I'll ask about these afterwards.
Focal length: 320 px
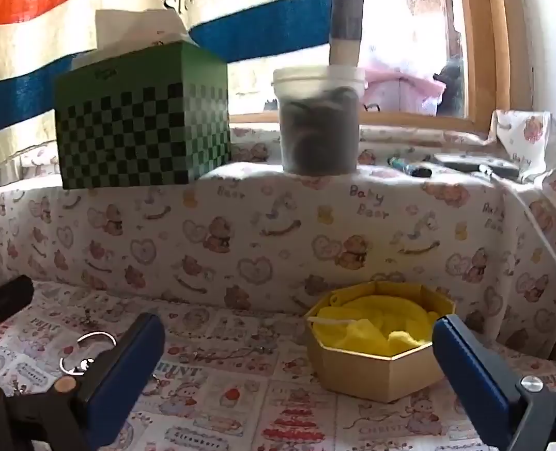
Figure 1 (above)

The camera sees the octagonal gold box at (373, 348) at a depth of 20.0 cm.
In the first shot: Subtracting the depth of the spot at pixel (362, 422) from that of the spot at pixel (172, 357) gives 7.6 cm.
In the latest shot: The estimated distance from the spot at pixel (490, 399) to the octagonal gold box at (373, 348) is 14.8 cm.
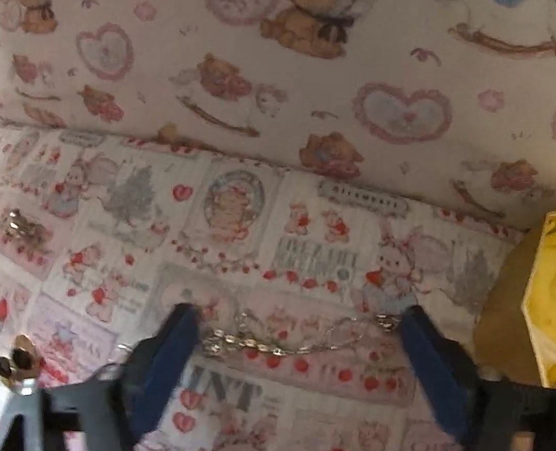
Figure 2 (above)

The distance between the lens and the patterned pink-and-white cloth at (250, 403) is 10.3 cm.
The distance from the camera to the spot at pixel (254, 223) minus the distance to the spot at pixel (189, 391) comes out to 3.3 cm.
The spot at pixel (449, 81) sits 8.5 cm from the camera.
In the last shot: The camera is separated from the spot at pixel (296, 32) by 8.8 cm.
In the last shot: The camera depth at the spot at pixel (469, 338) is 11.2 cm.
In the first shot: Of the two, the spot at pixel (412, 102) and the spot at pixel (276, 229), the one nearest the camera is the spot at pixel (276, 229).
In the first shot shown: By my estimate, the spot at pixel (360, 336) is 20.6 cm from the camera.
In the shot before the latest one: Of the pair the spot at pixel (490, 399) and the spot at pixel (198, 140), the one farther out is the spot at pixel (198, 140).
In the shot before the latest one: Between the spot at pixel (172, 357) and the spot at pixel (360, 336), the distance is 16.1 cm.
